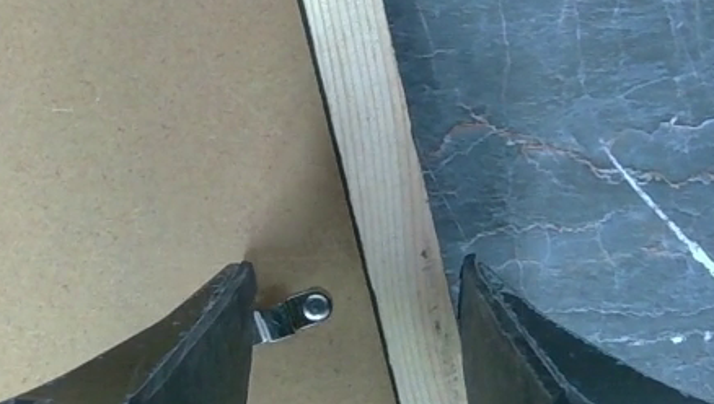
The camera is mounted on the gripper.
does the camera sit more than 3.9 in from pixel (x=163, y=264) yes
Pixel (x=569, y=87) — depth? I'd estimate 0.157 m.
